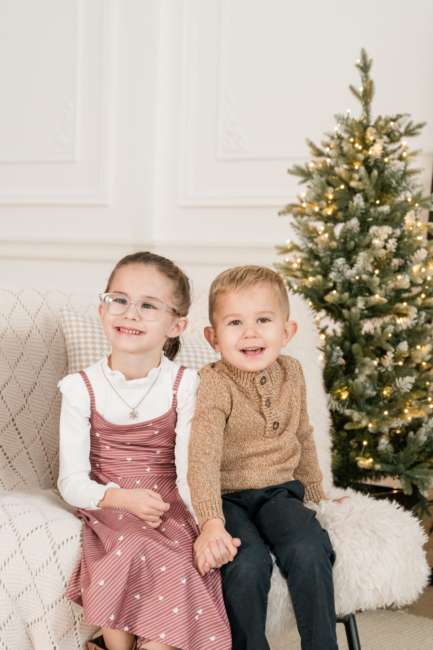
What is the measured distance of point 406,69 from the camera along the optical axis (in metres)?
2.94

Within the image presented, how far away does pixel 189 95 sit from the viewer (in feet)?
11.2

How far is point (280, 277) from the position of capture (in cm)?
182

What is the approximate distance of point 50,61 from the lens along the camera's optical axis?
3.53 m

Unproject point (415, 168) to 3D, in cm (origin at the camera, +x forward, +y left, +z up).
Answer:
(273, -70, 55)

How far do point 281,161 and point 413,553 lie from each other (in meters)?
1.95

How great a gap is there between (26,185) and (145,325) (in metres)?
2.13

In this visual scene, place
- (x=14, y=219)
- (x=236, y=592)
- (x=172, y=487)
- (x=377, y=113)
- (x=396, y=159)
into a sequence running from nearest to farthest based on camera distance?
(x=236, y=592) → (x=172, y=487) → (x=396, y=159) → (x=377, y=113) → (x=14, y=219)

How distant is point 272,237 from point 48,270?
3.57 ft

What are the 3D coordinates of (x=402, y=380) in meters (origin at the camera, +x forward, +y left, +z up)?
(2.32, -0.57, -0.17)

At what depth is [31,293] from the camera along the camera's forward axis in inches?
81.1

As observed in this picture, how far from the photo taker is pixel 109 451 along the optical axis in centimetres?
175

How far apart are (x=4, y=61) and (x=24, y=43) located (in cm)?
14

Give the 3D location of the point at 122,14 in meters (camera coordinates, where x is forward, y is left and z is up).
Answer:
(3.34, 0.41, 1.33)

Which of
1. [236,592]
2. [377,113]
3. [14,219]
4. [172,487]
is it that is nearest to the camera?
[236,592]

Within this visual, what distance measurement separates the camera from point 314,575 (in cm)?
151

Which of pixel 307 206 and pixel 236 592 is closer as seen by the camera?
pixel 236 592

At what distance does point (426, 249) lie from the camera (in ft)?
7.80

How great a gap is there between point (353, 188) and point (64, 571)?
1.47 m

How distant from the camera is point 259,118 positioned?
3.25 metres

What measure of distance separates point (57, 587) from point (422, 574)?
79 cm

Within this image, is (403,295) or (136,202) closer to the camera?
(403,295)

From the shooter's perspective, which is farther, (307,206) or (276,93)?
(276,93)
